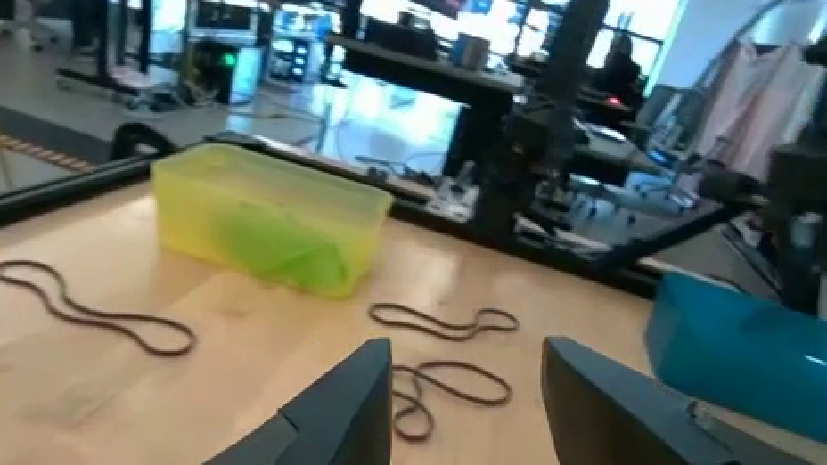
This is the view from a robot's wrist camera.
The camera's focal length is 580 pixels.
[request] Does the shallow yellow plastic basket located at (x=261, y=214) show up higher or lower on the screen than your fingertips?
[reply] higher
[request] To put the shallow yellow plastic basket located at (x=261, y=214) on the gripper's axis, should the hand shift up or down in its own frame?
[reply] down
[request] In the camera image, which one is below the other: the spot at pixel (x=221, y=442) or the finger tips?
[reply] the spot at pixel (x=221, y=442)
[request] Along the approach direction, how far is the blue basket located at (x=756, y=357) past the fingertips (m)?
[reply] approx. 0.305 m
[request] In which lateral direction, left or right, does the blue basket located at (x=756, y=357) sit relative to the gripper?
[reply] right
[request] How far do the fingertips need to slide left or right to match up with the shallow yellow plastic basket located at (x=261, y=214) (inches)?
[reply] 5.1 in to the left
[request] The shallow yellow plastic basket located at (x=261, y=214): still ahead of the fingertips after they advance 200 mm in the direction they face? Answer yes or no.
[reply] yes
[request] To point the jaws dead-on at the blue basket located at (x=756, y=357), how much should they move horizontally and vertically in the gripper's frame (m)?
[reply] 0.260 m to the right and 0.162 m down
